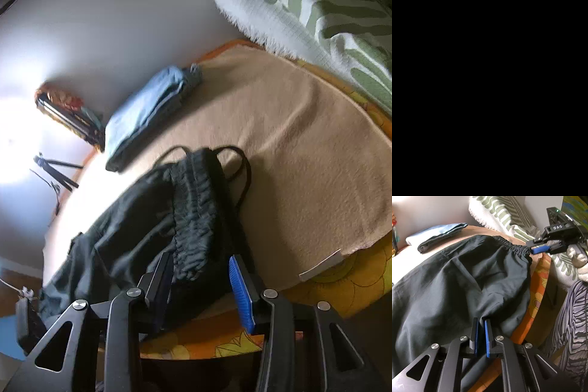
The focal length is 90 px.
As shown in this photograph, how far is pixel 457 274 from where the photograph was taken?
0.458 ft

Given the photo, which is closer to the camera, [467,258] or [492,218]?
[467,258]

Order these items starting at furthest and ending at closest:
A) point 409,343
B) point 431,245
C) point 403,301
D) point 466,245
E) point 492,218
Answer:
point 492,218 → point 431,245 → point 466,245 → point 403,301 → point 409,343

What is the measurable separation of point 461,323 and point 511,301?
74 mm

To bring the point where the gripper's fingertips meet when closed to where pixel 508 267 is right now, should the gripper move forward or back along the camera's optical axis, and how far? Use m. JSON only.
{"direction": "forward", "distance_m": 0.045}

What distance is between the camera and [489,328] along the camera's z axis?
8.9 cm

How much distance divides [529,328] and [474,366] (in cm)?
9.6

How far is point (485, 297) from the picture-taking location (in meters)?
0.131

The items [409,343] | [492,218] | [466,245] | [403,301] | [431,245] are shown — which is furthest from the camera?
[492,218]

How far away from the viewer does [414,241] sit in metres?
0.203

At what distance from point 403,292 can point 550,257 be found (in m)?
0.523

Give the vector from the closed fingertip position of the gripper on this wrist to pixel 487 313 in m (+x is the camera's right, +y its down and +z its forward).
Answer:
(0.010, -0.013, -0.019)

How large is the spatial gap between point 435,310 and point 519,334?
4.75 inches

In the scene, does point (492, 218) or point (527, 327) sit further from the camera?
point (492, 218)

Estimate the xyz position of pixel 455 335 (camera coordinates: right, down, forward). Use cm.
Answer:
(-4.2, 5.1, 9.9)

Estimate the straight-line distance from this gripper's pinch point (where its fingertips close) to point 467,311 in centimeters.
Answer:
2.5

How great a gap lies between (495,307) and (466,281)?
0.207 feet

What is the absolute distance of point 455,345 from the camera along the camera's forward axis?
0.198ft

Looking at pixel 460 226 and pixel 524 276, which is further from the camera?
pixel 460 226

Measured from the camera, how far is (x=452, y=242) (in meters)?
0.260

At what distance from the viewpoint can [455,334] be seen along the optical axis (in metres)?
0.099

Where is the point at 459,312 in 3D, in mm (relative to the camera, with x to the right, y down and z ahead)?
(-39, 25, 113)

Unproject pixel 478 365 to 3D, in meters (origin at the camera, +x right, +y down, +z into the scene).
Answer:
(-0.010, 0.076, 0.075)

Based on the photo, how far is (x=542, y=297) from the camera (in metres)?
0.168

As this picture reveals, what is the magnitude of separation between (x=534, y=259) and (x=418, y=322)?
0.324m

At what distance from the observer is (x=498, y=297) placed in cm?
12.4

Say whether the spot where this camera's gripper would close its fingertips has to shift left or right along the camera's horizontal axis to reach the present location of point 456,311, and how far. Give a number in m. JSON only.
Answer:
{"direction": "left", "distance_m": 0.030}
